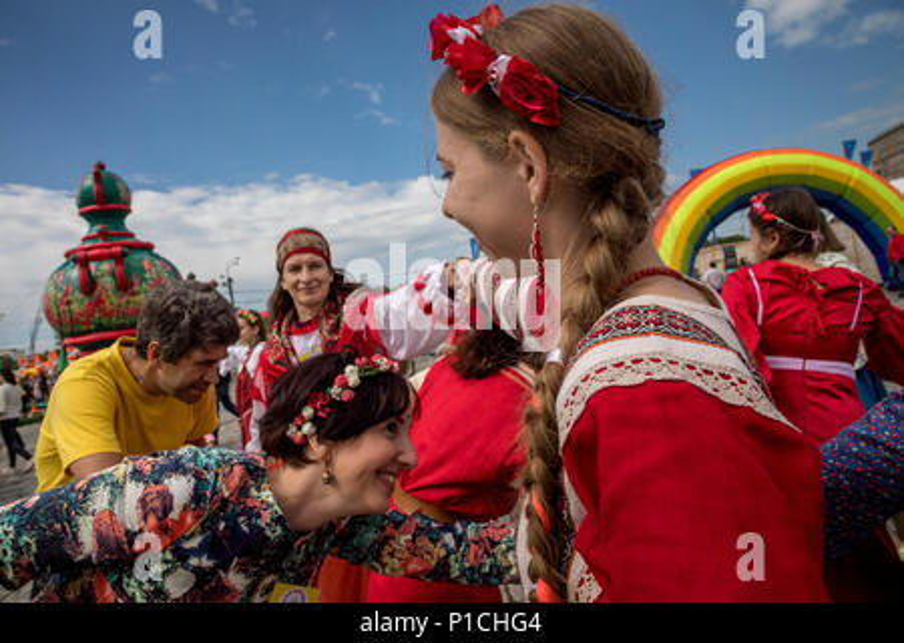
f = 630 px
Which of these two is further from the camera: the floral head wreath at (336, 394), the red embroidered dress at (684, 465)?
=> floral head wreath
